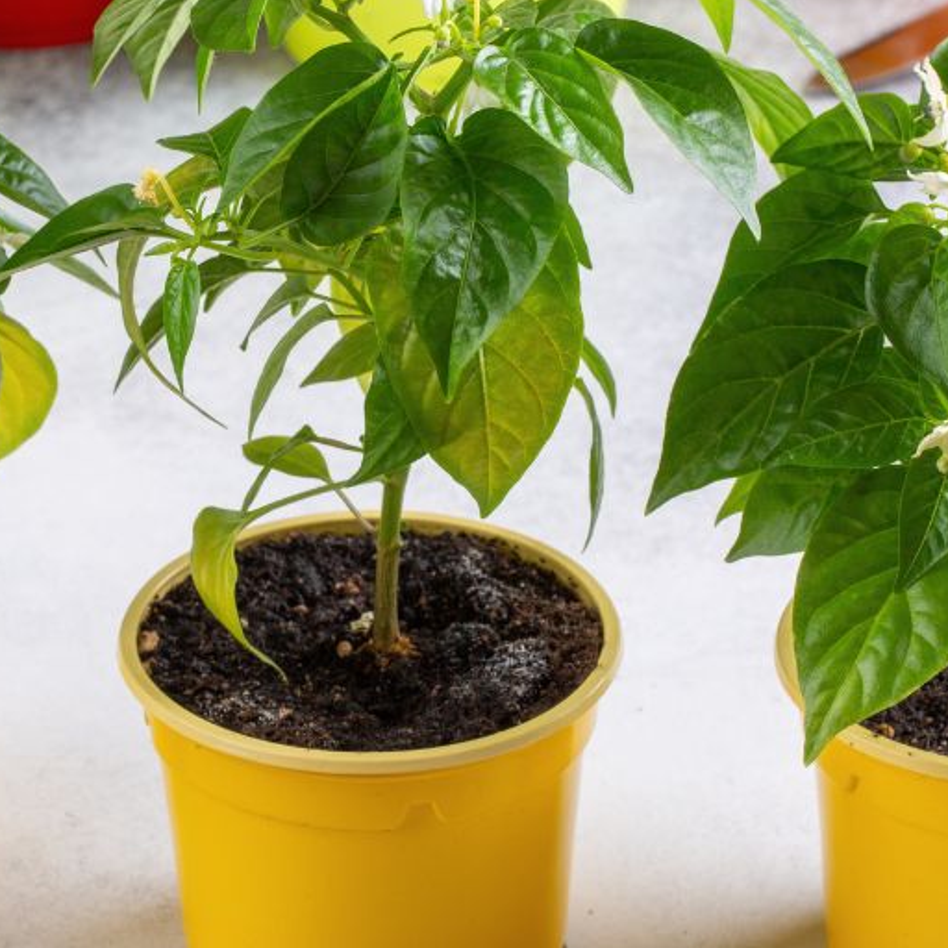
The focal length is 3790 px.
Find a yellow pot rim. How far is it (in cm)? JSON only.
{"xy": [378, 758], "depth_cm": 90.2}
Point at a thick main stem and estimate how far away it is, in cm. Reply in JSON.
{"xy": [389, 571], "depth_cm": 94.7}
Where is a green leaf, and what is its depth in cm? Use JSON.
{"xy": [891, 591], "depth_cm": 86.0}
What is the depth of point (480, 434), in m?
0.85
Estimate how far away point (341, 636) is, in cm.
96.6
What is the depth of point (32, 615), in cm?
116.1
